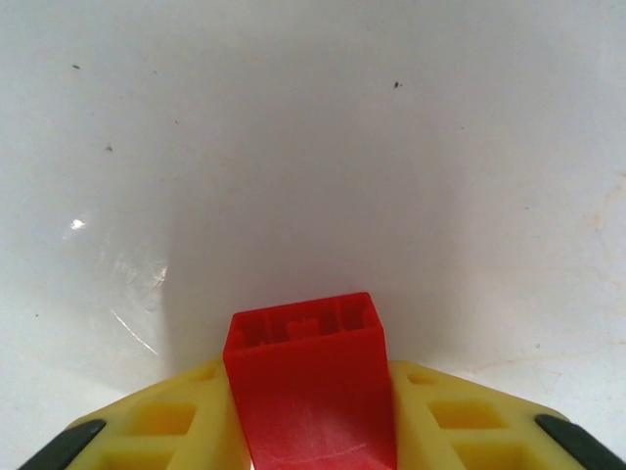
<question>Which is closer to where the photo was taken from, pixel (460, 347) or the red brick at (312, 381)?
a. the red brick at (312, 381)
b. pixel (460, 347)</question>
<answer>a</answer>
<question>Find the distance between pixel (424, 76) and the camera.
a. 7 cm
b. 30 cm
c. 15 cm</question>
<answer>a</answer>
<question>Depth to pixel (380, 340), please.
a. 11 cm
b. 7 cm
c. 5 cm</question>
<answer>b</answer>
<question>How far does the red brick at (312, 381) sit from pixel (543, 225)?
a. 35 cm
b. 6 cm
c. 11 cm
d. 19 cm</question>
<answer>b</answer>
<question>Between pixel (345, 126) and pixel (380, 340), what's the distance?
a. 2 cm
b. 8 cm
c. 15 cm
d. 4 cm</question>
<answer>d</answer>
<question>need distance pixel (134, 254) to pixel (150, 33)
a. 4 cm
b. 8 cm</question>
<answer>a</answer>
